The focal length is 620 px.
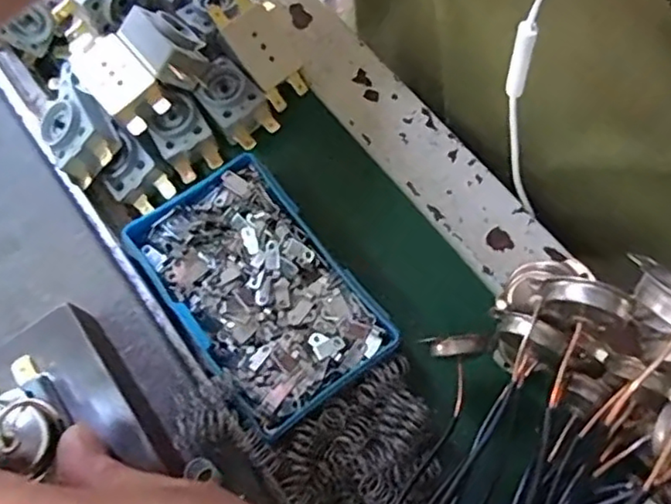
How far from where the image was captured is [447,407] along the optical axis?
26.9 cm

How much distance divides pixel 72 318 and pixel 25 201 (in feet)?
0.246

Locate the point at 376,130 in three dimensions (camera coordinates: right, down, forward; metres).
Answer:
(0.021, -0.062, 0.315)

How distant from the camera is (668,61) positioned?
0.243 meters

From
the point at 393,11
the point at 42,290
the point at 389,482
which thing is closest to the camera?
the point at 389,482

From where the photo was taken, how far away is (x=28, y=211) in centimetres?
27.4

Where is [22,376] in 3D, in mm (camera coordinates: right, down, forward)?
(-114, 45, 225)

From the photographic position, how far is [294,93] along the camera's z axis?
12.80 inches

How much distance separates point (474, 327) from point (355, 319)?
2.19 inches

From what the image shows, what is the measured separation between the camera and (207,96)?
307 millimetres

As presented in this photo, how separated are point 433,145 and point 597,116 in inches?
3.02

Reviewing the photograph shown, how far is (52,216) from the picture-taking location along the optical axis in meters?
0.274

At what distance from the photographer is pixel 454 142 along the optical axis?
0.310 meters

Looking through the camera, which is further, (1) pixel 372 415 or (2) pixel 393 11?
(2) pixel 393 11

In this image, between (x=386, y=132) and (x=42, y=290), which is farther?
(x=386, y=132)

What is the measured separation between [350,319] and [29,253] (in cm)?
14.3

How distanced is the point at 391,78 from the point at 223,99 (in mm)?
88

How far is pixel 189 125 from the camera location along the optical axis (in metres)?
0.303

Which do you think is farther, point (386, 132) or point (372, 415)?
point (386, 132)

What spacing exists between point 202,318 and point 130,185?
0.259 feet

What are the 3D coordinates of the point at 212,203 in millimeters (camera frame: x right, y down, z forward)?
(-57, -22, 284)

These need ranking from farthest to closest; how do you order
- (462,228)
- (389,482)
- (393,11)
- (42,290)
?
1. (393,11)
2. (462,228)
3. (42,290)
4. (389,482)

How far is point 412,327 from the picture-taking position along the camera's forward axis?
0.926ft
